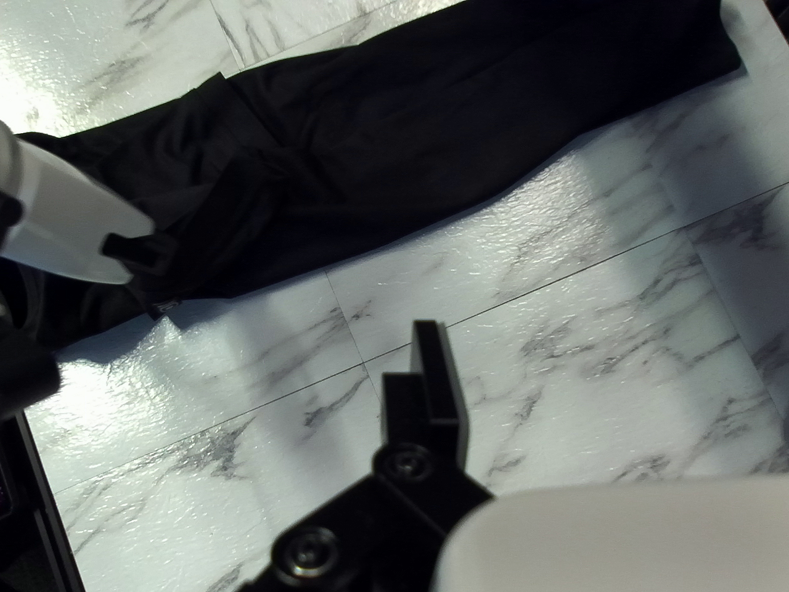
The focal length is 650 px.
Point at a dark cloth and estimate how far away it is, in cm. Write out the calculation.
Position in the image: (322, 151)
Edge pixels: (343, 48), (400, 237)
Size in pixels = √((400 - 343)² + (237 - 48)²) = 197 px
Physical size ≈ 18.7 cm
Depth = focal length · physical size / size in pixels = 650 · 18.7 / 197 = 61.7 cm
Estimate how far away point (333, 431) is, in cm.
57.5
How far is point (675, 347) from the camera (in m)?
0.560
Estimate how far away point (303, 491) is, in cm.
57.1
